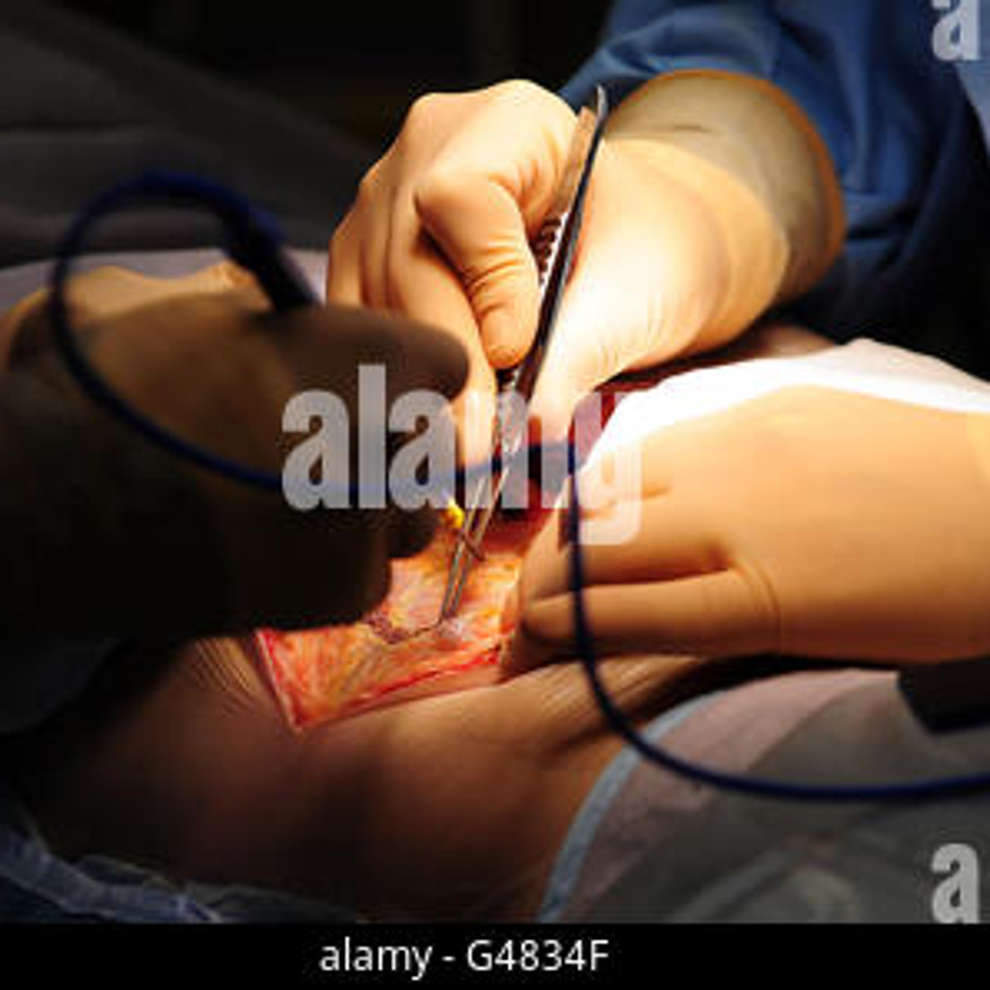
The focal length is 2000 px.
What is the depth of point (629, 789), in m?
0.523
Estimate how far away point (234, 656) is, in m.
0.603
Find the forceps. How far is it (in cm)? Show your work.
Location: (526, 373)
Edge pixels: (446, 619), (599, 88)
Apparent size = √((599 − 446)² + (619 − 88)²) = 553 px
Real size ≈ 16.0 cm
Depth = focal length × real size / apparent size = 2000 × 16.0 / 553 = 57.9 cm
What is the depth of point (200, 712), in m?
0.603
